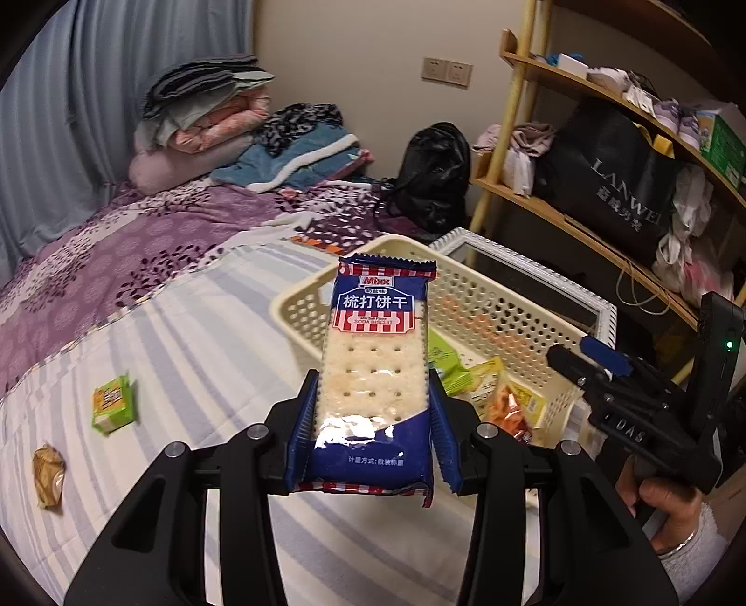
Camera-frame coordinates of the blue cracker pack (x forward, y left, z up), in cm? (8.7, -0.1, -4.7)
